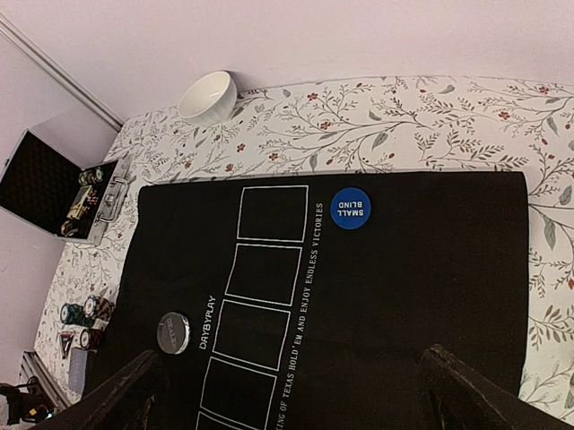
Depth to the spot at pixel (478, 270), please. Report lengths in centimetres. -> about 26.2 cm
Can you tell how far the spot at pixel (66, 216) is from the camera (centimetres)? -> about 65.2 cm
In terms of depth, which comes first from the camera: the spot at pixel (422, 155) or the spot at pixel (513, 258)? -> the spot at pixel (513, 258)
